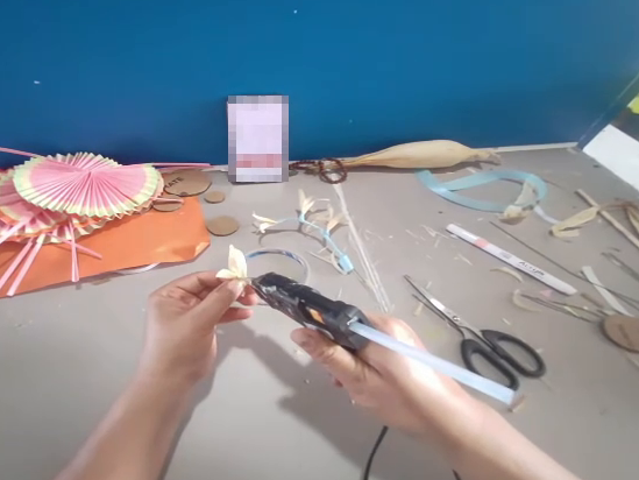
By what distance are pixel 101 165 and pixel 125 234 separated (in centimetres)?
13.5

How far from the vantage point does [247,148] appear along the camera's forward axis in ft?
1.59

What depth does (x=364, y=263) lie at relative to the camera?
1.472 ft

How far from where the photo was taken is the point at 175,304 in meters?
0.29

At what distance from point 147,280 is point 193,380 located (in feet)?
0.55

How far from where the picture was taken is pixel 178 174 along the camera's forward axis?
0.51 m

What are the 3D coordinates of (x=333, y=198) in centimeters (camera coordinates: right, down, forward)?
(1.6, -7.5, 51.4)

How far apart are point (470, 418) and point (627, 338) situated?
250mm

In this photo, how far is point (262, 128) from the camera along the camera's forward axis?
0.48m

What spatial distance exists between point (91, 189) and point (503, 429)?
45.6 centimetres

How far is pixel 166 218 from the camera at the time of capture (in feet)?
1.50

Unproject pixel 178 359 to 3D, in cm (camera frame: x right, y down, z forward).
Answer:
(-9.9, 11.0, 26.7)

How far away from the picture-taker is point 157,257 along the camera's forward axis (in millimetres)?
412

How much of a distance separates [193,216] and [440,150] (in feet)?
1.18

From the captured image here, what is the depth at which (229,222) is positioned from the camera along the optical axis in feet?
1.53

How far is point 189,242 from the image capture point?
430 mm

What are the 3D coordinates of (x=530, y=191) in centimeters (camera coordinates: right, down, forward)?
(27.4, -9.0, 55.6)
